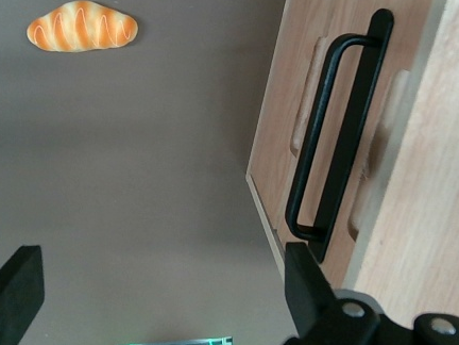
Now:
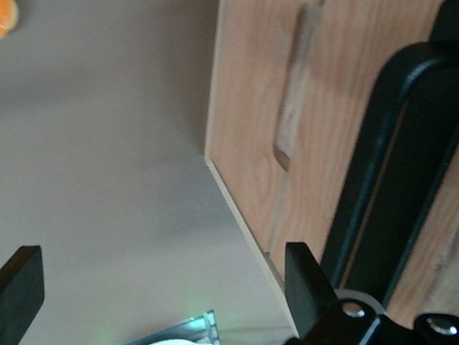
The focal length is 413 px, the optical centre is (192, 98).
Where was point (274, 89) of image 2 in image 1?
[296, 100]
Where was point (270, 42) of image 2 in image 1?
[298, 68]
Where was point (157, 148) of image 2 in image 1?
[210, 157]
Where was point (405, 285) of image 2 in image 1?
[346, 198]
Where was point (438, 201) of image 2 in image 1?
[364, 132]
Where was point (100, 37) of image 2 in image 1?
[185, 61]
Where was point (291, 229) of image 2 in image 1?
hidden
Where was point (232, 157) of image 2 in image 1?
[264, 163]
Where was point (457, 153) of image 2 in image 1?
[373, 99]
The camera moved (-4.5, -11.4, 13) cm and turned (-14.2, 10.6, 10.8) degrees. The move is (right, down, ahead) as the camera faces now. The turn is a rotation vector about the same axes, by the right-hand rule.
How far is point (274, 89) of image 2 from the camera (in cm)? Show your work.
Match in image 1: (296, 100)
Lens distortion: small
With the camera's turn undone = (296, 100) rotated by (14.2, -10.6, -10.8) degrees = (209, -15)
Parallax in y = -15 − 89 = -104 px
Pixels from centre = -15 − 98 = -113 px
Depth = (focal length × move down − pixels from centre × move ahead) / parallax = (413 × (-11.4) − (-113) × 13) / (-104) = (-4708.2 − (-1469)) / (-104) = -3239.2 / (-104) = 31.1 cm
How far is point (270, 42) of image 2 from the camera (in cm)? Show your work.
Match in image 1: (298, 68)
Lens distortion: small
With the camera's turn undone = (298, 68) rotated by (14.2, -10.6, -10.8) degrees = (206, -49)
Parallax in y = -49 − 42 = -91 px
Pixels from centre = -49 − 98 = -147 px
Depth = (focal length × move down − pixels from centre × move ahead) / parallax = (413 × (-11.4) − (-147) × 13) / (-91) = (-4708.2 − (-1911)) / (-91) = -2797.2 / (-91) = 30.7 cm
